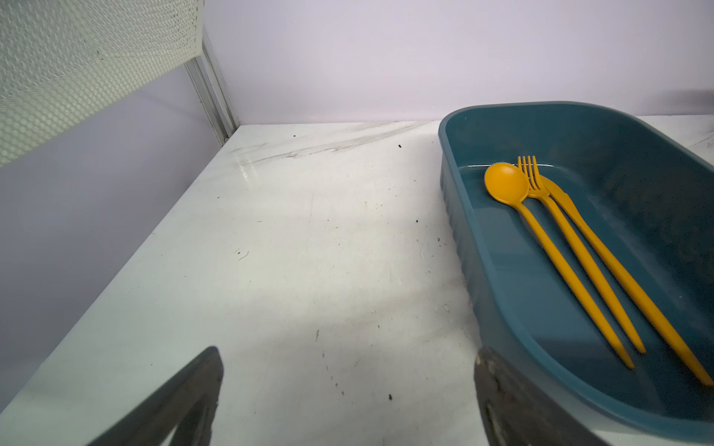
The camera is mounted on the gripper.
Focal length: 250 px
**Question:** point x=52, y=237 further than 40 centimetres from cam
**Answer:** nope

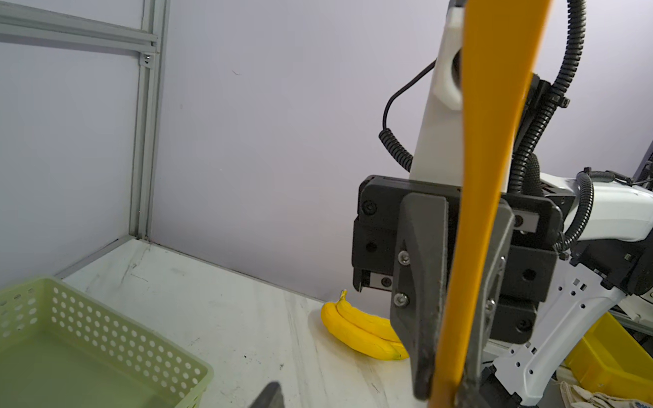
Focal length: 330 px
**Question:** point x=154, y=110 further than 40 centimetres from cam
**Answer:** yep

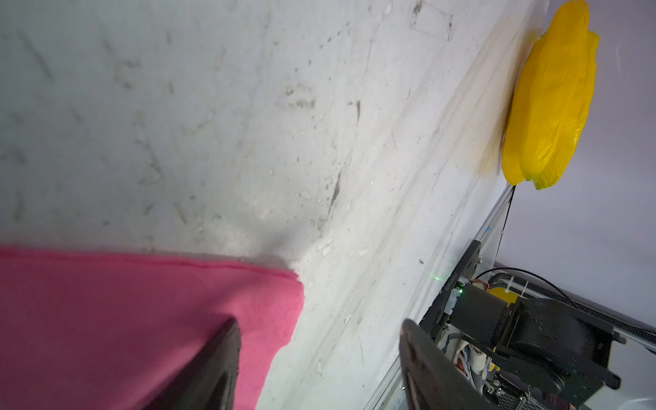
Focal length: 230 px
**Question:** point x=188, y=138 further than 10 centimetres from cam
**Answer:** nope

